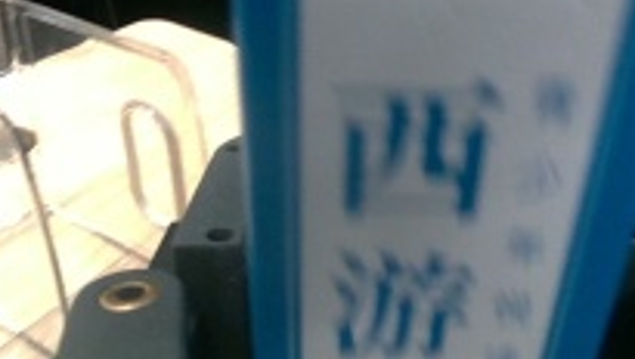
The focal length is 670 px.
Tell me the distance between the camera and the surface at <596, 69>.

2 inches

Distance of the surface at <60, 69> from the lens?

14 inches

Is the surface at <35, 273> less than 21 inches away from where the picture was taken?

yep

